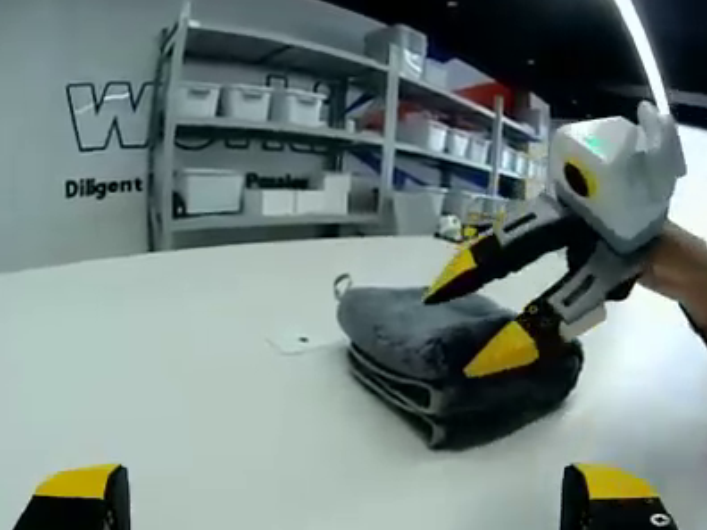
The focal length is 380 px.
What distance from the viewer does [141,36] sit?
192.5 centimetres

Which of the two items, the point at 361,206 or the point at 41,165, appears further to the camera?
the point at 361,206

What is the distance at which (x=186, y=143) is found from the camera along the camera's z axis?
7.654 ft

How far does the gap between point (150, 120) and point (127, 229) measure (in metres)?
0.743

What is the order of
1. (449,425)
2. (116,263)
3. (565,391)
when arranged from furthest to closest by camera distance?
(116,263), (565,391), (449,425)

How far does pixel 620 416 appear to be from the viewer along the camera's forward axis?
0.864 feet

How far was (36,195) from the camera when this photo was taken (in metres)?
1.700

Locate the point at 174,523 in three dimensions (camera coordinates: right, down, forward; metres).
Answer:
(-0.093, 0.131, 0.145)

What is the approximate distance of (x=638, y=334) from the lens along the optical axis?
0.486 metres

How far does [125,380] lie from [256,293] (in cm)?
29.2

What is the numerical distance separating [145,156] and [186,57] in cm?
75.1

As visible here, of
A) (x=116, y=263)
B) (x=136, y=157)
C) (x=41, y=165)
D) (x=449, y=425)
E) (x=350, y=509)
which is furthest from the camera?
(x=136, y=157)

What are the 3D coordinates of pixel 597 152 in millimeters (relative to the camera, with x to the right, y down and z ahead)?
(138, -68, 176)

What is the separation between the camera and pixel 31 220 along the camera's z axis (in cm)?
169.7

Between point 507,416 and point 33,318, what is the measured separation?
0.573 m

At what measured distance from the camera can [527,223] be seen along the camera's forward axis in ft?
0.845

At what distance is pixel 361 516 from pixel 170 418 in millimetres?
156

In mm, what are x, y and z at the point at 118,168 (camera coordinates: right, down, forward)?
(-1501, -666, 2058)

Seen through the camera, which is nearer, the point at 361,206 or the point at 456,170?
the point at 361,206

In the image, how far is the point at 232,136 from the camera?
2.525 meters

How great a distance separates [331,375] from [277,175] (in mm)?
2711

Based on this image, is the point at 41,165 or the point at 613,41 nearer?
the point at 41,165

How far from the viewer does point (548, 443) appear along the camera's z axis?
23.4 cm
